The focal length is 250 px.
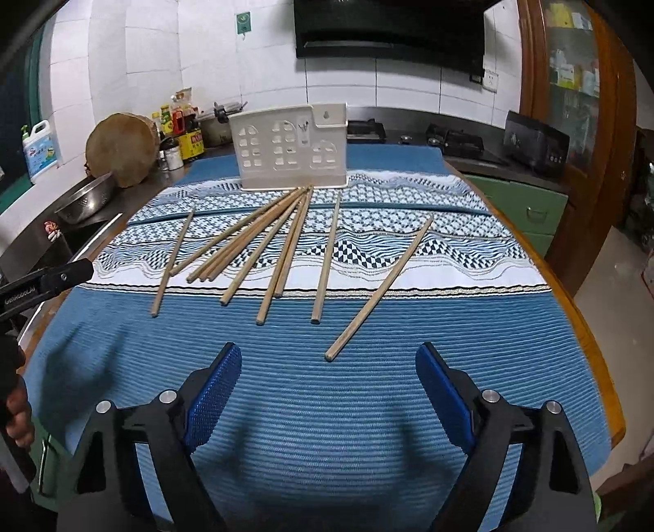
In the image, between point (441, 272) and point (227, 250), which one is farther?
point (227, 250)

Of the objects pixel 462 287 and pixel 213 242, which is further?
pixel 213 242

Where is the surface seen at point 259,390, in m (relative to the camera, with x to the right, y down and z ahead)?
(-0.046, 0.079, 0.161)

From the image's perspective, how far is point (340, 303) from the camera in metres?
0.219

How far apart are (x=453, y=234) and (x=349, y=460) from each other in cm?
28.3

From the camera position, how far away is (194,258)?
0.277m

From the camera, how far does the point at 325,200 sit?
361mm

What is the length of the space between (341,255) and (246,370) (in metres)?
0.152

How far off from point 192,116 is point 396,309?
38.85 inches

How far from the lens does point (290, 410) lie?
15.0 centimetres

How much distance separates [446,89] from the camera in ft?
2.868

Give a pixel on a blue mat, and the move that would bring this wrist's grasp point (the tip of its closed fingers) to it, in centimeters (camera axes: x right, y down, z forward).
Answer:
(368, 409), offset (2.7, 4.9, 1.9)

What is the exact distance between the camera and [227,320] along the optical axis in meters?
0.209

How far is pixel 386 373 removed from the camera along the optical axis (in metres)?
0.167

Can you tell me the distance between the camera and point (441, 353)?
0.175 metres

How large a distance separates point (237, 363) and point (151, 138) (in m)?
0.879

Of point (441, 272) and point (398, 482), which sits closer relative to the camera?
point (398, 482)

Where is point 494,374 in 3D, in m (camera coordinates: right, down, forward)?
(0.132, 0.074, 0.154)

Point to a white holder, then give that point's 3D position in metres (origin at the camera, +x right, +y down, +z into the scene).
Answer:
[292, 147], at (-0.051, -0.207, 0.356)
